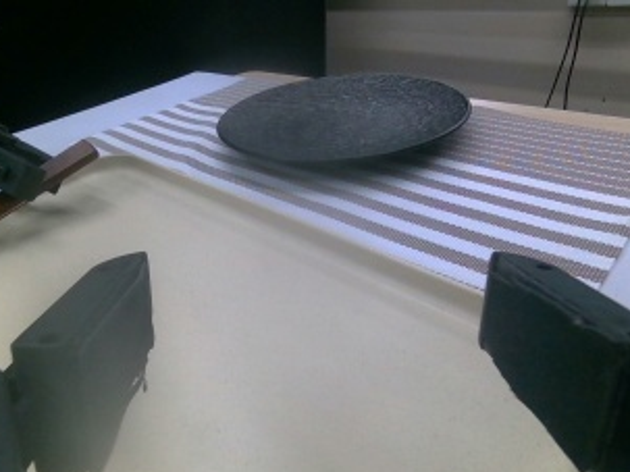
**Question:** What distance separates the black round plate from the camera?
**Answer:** The black round plate sits about 40.6 cm away.

